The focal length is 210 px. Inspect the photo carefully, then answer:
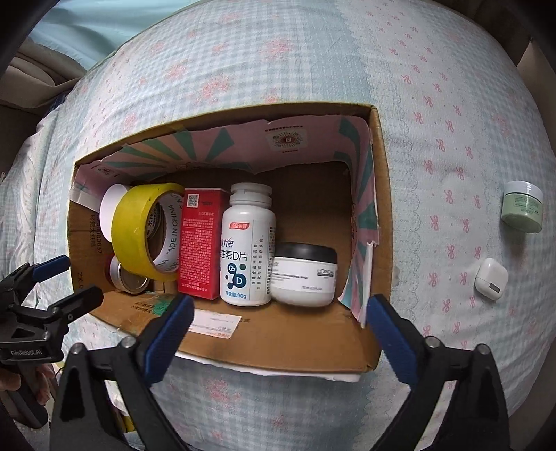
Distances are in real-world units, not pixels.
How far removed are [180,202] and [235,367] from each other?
0.159 meters

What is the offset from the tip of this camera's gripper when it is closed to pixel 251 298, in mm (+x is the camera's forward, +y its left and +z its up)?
(37, 22, -14)

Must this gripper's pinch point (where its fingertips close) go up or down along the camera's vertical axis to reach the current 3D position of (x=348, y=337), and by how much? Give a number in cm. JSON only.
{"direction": "down", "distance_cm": 3.7}

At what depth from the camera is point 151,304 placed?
190mm

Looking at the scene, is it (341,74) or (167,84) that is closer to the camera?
(341,74)

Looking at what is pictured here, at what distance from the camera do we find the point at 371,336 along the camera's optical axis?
0.111 metres

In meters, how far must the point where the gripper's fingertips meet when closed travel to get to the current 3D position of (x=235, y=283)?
0.050

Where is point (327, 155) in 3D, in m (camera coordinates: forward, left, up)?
(0.170, -0.042, 0.069)

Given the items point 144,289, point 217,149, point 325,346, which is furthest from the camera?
point 144,289

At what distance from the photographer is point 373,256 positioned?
114mm

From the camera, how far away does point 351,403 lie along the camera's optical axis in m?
0.186

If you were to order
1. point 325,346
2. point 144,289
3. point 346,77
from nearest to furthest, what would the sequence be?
point 325,346
point 346,77
point 144,289

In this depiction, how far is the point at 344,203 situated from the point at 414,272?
0.101 metres

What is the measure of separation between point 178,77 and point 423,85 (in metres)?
0.345

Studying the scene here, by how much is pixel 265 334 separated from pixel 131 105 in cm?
40.6

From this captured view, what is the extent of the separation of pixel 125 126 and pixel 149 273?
0.279m

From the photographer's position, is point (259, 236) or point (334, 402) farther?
point (334, 402)

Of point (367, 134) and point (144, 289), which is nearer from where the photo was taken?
point (367, 134)

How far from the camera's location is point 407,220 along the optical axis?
0.181 m

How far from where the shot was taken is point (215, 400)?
8.69 inches

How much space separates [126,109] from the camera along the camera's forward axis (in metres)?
0.259

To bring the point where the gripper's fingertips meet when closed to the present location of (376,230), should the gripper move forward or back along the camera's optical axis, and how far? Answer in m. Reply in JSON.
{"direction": "back", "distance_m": 0.020}

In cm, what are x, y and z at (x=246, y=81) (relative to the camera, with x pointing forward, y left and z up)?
(21.2, 3.9, 19.2)

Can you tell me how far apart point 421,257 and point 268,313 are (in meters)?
0.158

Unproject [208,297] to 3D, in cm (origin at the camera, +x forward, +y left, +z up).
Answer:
(18.2, 6.3, -5.5)

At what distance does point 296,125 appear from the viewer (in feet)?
0.411

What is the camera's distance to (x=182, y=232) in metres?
0.184
